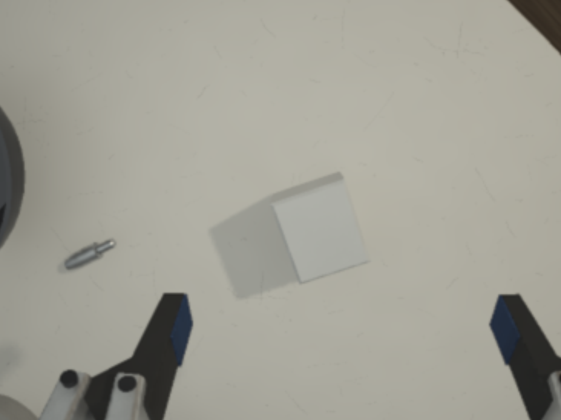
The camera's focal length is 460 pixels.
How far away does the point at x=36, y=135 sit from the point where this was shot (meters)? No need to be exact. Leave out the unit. 0.22
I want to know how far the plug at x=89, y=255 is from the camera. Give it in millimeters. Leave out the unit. 226
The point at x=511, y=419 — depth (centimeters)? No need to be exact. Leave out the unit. 25
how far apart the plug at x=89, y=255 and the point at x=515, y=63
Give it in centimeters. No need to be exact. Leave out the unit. 24
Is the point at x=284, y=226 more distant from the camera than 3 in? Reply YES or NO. YES
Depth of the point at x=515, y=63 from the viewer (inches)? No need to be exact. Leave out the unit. 8
